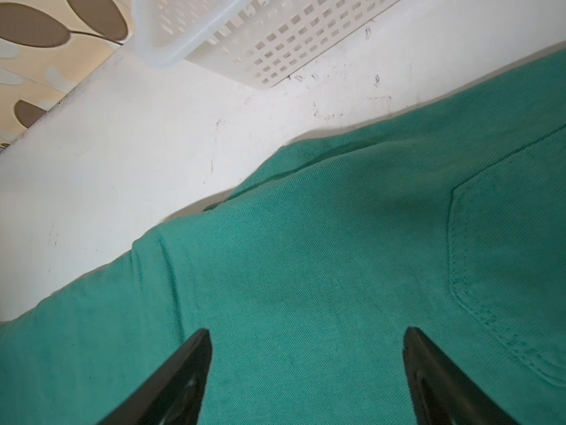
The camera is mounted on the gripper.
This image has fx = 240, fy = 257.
What is the depth value of the stitched patch pocket located at [547, 275]? Use a full sentence. The distance from the camera to the stitched patch pocket located at [547, 275] is 12.0 cm.
What's the camera's distance to point [92, 154]? Use a full sentence. The z-distance from the camera to point [92, 154] is 39.4 cm.
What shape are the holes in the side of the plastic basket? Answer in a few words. Small and roughly square
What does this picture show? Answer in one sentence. A green piece of clothing lies on a scuffed white surface beneath two dark gripper fingers, with part of a white plastic basket at the top.
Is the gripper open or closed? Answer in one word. Open
Length of the straight line joining point [323, 71] and the stitched patch pocket located at [547, 275]? Use a full sentence. The straight-line distance between point [323, 71] and the stitched patch pocket located at [547, 275] is 21.3 cm.
